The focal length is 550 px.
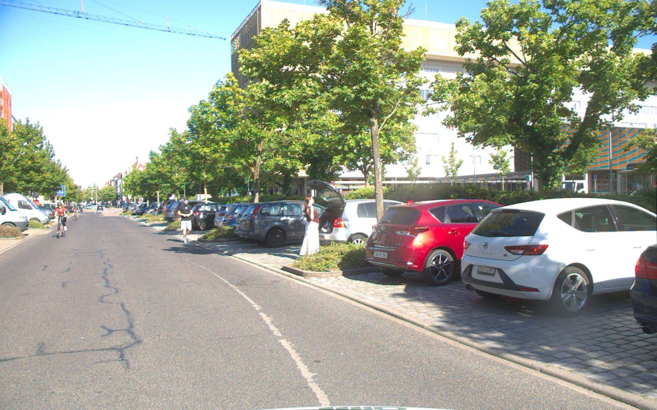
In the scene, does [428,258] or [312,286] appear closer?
[428,258]

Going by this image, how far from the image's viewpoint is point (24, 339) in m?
6.58

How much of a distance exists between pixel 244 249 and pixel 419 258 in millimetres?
10514

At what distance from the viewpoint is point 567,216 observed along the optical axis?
24.2ft

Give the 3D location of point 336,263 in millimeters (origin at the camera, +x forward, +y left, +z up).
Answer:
(12095, -64, -1298)

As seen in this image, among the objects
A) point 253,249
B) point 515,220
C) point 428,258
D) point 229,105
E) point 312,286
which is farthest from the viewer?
point 229,105

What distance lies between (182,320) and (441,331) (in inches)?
137

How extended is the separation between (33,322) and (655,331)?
7.60 meters

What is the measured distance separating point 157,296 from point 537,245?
624 centimetres

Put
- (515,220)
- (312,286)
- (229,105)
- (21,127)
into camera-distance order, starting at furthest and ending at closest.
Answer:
(21,127)
(229,105)
(312,286)
(515,220)

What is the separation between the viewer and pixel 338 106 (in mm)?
12661

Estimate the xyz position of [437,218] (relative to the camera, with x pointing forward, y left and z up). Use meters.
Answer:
(9.98, -1.87, -0.28)

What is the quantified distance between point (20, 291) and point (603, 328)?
1005 cm

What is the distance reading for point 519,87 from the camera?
20844 millimetres

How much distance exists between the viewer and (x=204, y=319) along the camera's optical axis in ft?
24.7

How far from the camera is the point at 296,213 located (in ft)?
63.4

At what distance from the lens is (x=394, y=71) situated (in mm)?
12797

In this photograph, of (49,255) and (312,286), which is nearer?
(312,286)

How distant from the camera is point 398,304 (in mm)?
8477

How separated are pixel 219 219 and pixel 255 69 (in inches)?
621

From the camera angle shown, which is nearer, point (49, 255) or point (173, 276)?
point (173, 276)

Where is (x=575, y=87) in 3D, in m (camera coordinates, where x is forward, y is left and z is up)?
(20.60, -8.99, 4.04)

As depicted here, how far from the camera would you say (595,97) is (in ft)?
60.1
